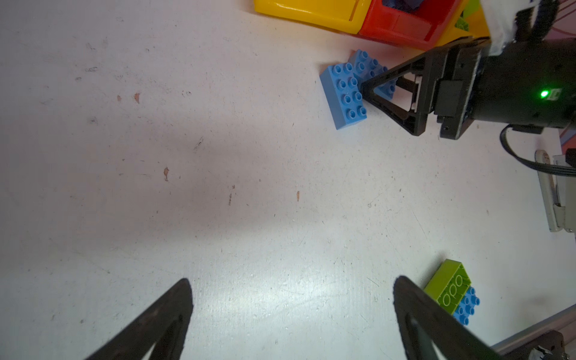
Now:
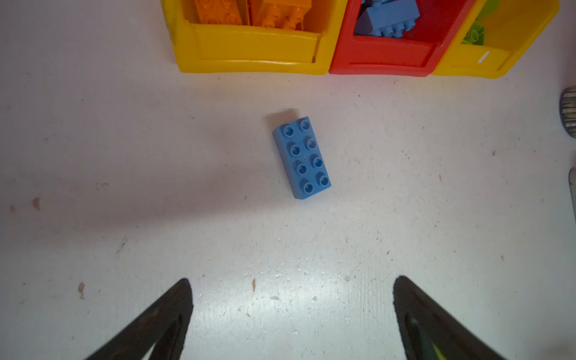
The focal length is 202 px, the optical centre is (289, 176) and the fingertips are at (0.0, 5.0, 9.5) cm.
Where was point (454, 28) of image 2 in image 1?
[451, 11]
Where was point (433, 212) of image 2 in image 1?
[434, 164]
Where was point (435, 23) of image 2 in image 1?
[435, 8]
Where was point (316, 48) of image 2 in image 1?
[354, 7]
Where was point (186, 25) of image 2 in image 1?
out of view
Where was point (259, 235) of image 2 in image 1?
[303, 156]
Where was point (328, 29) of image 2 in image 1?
out of view
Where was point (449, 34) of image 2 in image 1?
[448, 16]
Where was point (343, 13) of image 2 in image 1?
out of view
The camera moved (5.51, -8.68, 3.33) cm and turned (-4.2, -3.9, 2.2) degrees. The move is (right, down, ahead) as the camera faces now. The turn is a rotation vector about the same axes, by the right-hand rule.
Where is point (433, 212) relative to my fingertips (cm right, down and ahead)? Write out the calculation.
Match in image 1: (434, 164)
Lens distortion: small
With the camera's turn undone = (434, 164) rotated by (4.2, 3.9, -2.2) degrees = (456, 142)
Disparity in y = 142 - 212 = -70 px
Pixels from centre = 142 - 176 = -34 px
Depth = (focal length × move down - pixels from centre × move ahead) / disparity = (202 × (-8.68) - (-34) × 3.33) / (-70) = (-1753.36 - (-113.22)) / (-70) = -1640.14 / (-70) = 23.4 cm
Right of the camera ≈ 16.8 cm
Down from the camera ≈ 3.9 cm
Offset = (right, down, depth) - fingertips = (16.8, 3.9, 23.4) - (0.0, 5.0, 9.5) = (16.8, -1.1, 13.9) cm
Between the fingers? no
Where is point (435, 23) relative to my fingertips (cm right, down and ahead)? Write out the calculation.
Match in image 1: (435, 8)
Lens distortion: small, but non-square pixels can throw off triangulation
Estimated depth ≈ 19.4 cm
Right of the camera ≈ 14.1 cm
Down from the camera ≈ -13.9 cm
Offset = (right, down, depth) - fingertips = (14.1, -13.9, 19.4) - (0.0, 5.0, 9.5) = (14.1, -18.9, 9.9) cm
Between the fingers? no
